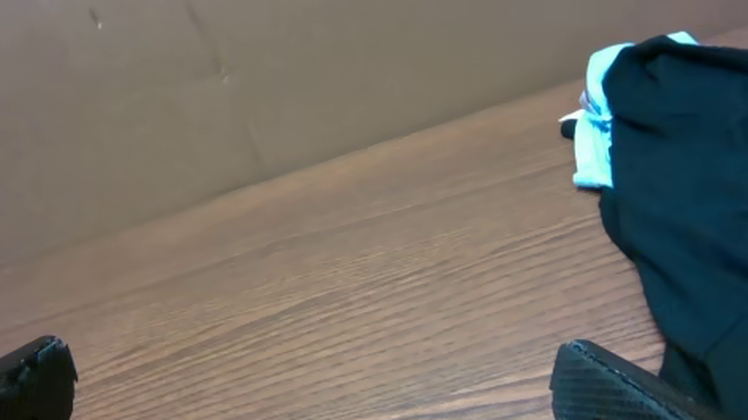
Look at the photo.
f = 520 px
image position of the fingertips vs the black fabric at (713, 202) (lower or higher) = lower
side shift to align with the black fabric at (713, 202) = right: 24.4 cm
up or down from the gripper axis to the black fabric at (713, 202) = down
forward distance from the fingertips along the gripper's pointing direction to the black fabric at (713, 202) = 20.7 cm
